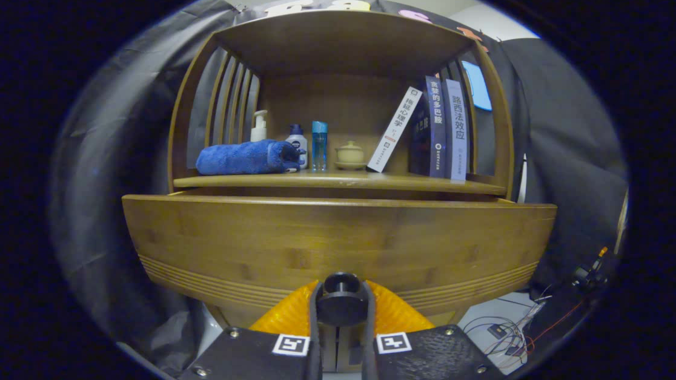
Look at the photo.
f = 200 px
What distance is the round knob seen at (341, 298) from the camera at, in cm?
About 9.8 cm.
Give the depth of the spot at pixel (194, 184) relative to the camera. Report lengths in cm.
About 24.0 cm.
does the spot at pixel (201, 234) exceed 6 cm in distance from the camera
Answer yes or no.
Yes.
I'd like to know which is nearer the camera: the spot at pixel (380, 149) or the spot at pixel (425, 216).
The spot at pixel (425, 216).
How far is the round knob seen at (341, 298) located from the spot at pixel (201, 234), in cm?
About 12.3 cm.
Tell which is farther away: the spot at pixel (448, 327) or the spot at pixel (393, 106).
The spot at pixel (393, 106).
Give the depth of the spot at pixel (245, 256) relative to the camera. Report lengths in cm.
About 13.1 cm.
